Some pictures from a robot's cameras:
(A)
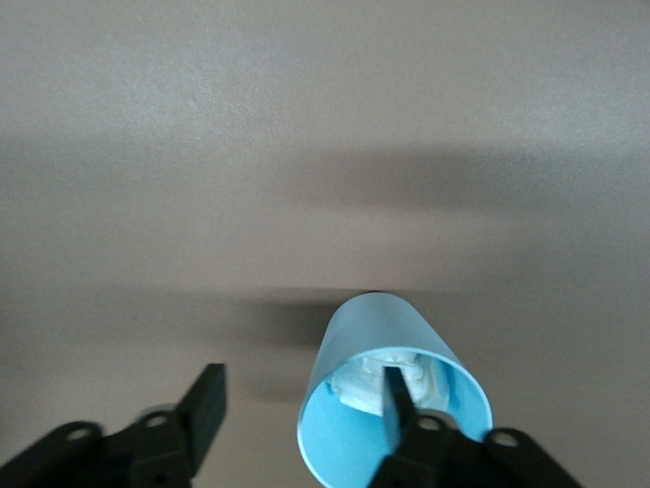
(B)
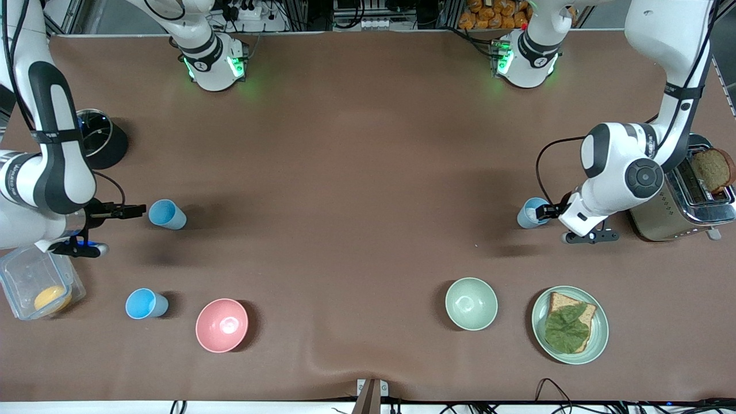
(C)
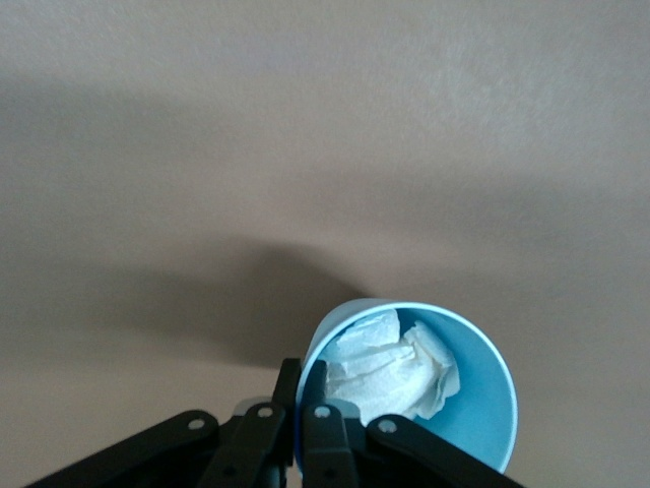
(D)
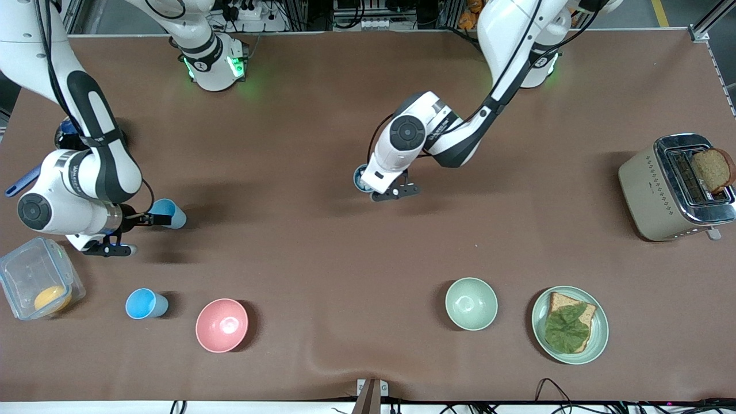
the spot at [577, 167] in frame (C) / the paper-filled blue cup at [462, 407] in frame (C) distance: 5.4 inches.
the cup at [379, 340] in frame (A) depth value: 6.2 inches.
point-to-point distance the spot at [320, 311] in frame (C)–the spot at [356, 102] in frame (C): 4.3 inches.
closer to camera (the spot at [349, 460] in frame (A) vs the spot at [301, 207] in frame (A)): The spot at [349, 460] in frame (A).
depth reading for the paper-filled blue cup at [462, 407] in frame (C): 6.7 inches.
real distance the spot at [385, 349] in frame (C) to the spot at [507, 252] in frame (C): 3.8 inches.
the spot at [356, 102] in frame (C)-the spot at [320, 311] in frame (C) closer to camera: The spot at [356, 102] in frame (C).
